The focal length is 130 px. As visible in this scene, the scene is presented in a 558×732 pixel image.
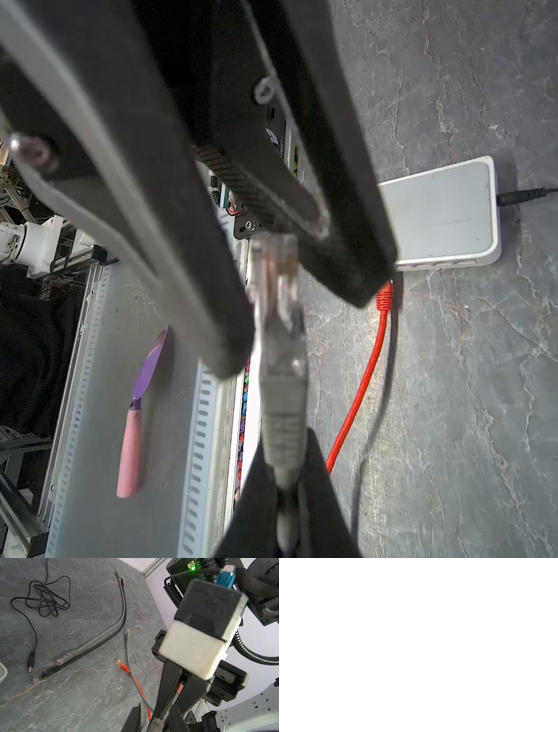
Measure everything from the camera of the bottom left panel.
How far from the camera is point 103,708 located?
308 mm

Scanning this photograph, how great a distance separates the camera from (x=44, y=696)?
246 mm

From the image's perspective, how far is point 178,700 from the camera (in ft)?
0.41

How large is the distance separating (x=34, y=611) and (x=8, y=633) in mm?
61

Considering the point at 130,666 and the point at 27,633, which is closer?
the point at 27,633

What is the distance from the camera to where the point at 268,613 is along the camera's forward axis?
134 mm

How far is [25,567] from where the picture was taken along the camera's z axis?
30.5cm

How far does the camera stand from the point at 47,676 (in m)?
0.26

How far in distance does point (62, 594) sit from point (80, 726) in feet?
0.92

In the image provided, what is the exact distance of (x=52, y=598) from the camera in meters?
0.32

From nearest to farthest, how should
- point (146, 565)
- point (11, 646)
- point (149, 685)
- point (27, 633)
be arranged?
1. point (11, 646)
2. point (27, 633)
3. point (149, 685)
4. point (146, 565)

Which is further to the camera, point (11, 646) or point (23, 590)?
point (23, 590)

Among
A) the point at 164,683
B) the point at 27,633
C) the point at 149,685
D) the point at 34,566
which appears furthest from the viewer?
the point at 149,685

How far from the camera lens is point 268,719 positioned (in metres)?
0.29

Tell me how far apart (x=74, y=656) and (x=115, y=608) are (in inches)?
8.96

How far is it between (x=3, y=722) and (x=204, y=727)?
0.47 metres

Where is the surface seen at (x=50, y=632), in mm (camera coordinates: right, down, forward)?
(-178, -26, 292)

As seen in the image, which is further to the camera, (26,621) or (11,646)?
(26,621)

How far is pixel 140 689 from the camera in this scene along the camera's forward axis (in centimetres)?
40.6

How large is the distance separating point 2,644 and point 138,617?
1.327ft

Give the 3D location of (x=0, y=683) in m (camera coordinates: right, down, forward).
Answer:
(-0.198, 0.051, 0.217)

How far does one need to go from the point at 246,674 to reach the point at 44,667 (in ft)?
1.00

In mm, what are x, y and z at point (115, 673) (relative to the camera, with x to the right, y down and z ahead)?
(-62, 69, 367)
